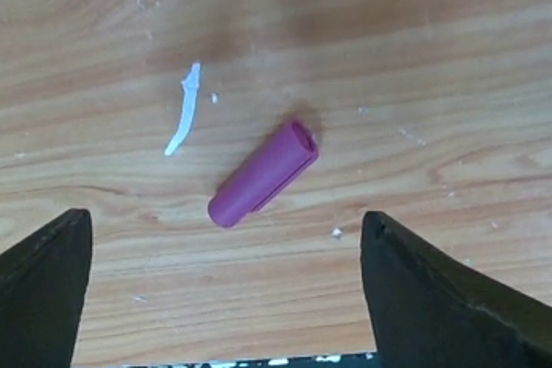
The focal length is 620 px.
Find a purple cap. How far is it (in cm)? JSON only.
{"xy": [289, 151], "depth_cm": 17.3}
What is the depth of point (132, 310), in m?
0.24
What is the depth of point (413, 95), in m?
0.17
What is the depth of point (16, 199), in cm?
21.5
